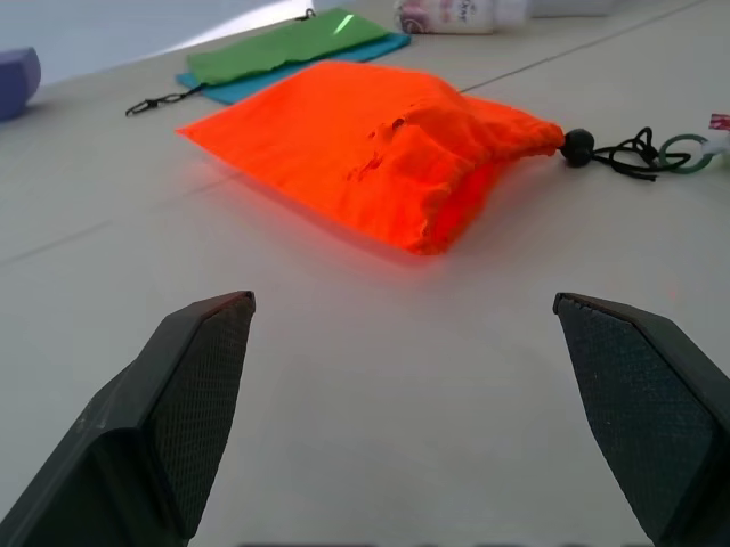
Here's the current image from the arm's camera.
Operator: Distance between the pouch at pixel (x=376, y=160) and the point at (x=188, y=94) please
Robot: 0.313 meters
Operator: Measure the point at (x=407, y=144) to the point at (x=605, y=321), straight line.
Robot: 0.127 meters
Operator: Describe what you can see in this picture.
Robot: A bright orange drawstring pouch lies on a pale surface in front of your open gripper, with green and blue fabric items, a white bottle and a few other objects partly visible behind and around it.
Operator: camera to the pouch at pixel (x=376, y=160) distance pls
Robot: 0.196 meters
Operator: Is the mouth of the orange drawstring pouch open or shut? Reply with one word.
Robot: Open
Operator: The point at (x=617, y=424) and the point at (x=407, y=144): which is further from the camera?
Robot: The point at (x=407, y=144)
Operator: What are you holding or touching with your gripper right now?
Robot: Nothing, as there is only empty space between your fingers.
